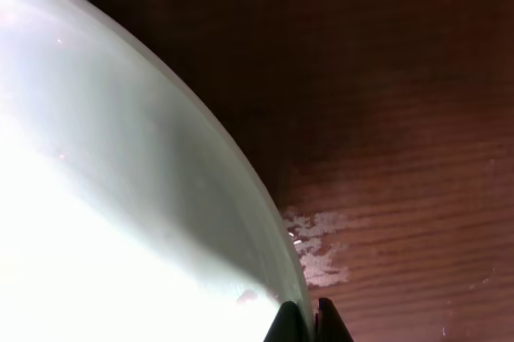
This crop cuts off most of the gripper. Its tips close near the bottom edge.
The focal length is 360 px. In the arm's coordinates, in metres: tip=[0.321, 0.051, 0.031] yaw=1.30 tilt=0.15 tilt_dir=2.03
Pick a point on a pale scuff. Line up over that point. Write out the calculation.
Pale scuff: pixel (318, 239)
Going straight down, the gripper lands at: (285, 253)
Offset right in the image ≈ 0.012 m
Offset up in the image ≈ 0.004 m
Image right, in the arm's axes = (cos(yaw), sin(yaw)) = (cos(1.30), sin(1.30)) = (0.267, 0.964)
Image up, in the arm's axes = (-sin(yaw), cos(yaw)) = (-0.964, 0.267)
Move = offset right × image right + offset up × image up = 0.012 × (0.267, 0.964) + 0.004 × (-0.964, 0.267) = (-0.001, 0.013) m
Goal = tip + move = (0.321, 0.051) + (-0.001, 0.013) = (0.320, 0.064) m
Length of the move = √((-0.001)² + 0.013²) = 0.013 m
Lined up already (within 0.02 m)? 0.013 < 0.02, so yes
